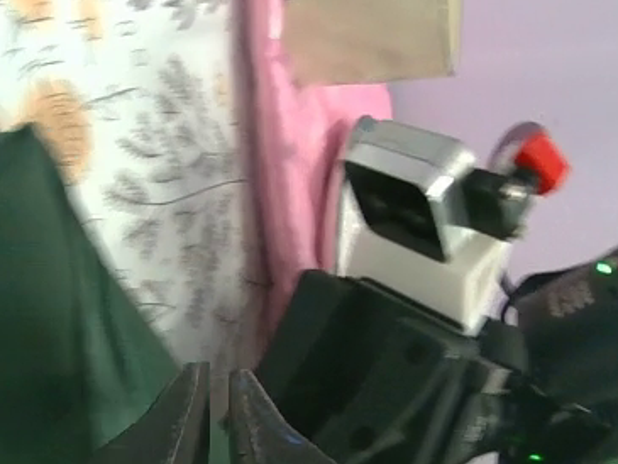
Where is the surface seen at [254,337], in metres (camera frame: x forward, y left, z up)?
(0.329, 0.027, -0.053)

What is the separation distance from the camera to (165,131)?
24.5cm

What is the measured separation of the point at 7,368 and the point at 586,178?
1.993 feet

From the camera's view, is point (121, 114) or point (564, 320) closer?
point (121, 114)

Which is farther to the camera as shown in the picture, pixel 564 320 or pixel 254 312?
pixel 254 312

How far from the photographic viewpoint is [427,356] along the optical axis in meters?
0.22

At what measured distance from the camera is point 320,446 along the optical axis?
21.8cm

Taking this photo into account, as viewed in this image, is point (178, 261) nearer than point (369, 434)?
No

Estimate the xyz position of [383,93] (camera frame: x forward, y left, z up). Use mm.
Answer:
(604, -63, 118)

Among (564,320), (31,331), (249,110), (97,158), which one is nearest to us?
(31,331)

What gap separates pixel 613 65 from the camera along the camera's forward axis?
614 millimetres

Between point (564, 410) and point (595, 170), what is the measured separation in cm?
37.8

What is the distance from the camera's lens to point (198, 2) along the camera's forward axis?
275 mm

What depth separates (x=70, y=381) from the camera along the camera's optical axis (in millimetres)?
137

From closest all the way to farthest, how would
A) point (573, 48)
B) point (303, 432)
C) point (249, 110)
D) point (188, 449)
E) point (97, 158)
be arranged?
point (188, 449) → point (97, 158) → point (303, 432) → point (249, 110) → point (573, 48)

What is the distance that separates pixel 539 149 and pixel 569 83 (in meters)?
0.43

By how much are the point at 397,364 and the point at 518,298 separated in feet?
0.37

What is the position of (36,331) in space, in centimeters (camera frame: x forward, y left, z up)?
(12.9, 5.6, -2.0)

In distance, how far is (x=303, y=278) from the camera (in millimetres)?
257

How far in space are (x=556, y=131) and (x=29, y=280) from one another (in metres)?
0.59

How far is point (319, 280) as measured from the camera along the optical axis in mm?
254

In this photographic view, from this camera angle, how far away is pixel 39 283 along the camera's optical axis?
0.13 m

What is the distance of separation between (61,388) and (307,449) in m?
0.07
